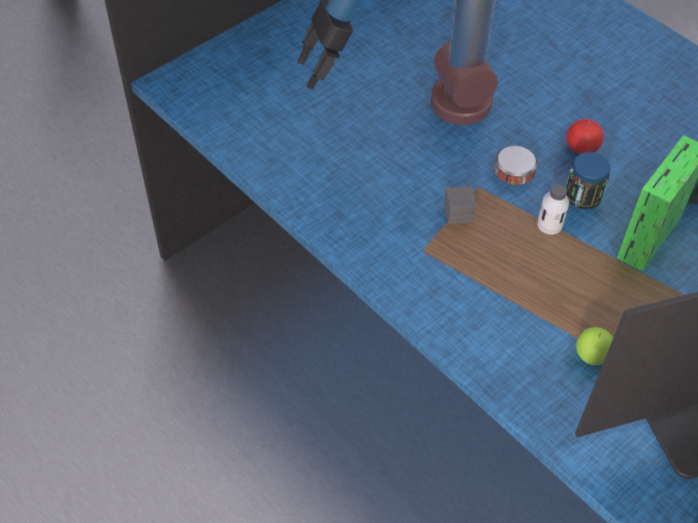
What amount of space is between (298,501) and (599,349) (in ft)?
2.927

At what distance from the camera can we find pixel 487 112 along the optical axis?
2.204m

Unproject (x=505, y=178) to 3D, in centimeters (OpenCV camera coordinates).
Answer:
(32.1, -17.1, 209.0)

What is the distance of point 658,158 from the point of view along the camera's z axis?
7.063 ft

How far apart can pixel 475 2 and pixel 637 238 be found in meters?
0.548

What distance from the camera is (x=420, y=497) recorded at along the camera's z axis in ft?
7.788

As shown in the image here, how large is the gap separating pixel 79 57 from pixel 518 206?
5.856ft

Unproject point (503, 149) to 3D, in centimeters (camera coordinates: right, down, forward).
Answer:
(32.1, -23.2, 211.4)

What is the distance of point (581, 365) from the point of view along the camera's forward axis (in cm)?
184.0

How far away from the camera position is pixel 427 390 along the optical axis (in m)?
2.546

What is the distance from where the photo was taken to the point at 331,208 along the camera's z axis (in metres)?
2.056

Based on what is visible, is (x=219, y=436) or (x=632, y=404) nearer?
(x=632, y=404)

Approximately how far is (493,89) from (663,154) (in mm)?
386

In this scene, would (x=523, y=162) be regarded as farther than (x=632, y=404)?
Yes

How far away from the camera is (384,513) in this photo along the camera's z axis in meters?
2.348

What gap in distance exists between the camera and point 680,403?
1.650 meters

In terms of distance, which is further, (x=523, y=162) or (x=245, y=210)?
(x=245, y=210)

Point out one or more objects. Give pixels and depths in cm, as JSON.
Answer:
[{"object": "box", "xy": [660, 204], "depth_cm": 182.4}, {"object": "bottle", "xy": [553, 210], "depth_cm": 196.5}]
